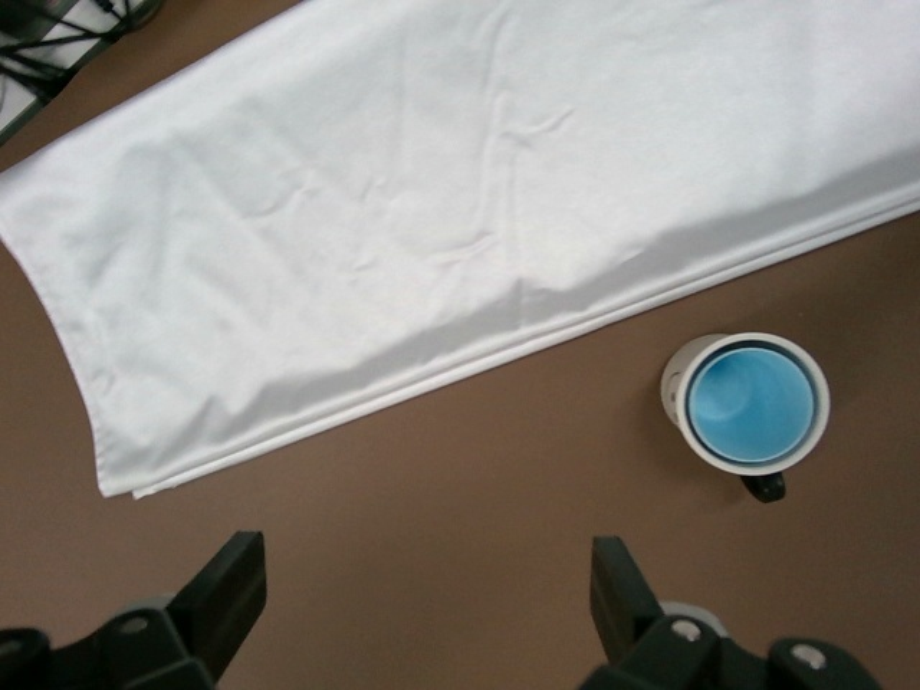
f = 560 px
**Question:** How far is it from the fingertips to the mug?
**Answer:** approximately 13.8 in

